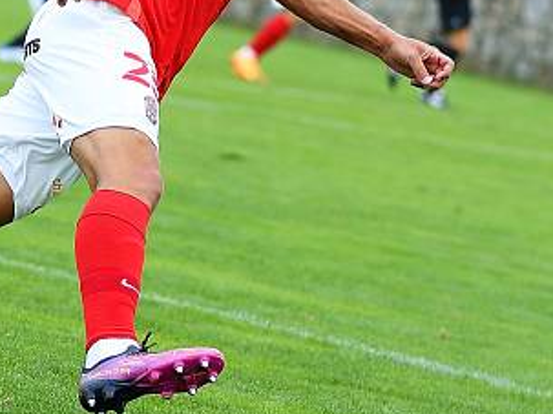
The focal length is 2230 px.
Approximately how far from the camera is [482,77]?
30.2m

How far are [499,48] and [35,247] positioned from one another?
21.2 meters

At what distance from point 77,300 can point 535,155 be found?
1092cm

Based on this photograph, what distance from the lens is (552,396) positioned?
8.08m

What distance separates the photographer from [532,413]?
25.0 ft

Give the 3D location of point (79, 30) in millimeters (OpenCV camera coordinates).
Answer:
(-537, -483, 6071)

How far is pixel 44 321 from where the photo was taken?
786cm

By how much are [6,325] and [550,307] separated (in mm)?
3688

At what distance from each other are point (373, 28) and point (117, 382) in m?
1.79

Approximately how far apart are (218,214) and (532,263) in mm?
1739

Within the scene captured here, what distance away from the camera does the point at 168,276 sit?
9483 mm

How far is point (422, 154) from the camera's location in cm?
1721

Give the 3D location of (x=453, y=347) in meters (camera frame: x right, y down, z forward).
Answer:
(0.71, 0.56, 8.89)

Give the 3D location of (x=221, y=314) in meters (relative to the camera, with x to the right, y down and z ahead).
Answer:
(-0.21, 0.42, 8.70)

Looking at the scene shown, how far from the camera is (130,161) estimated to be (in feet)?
19.5

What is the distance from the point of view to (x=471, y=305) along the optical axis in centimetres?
1023

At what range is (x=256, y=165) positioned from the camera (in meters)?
14.4

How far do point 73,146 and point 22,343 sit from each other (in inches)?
58.5
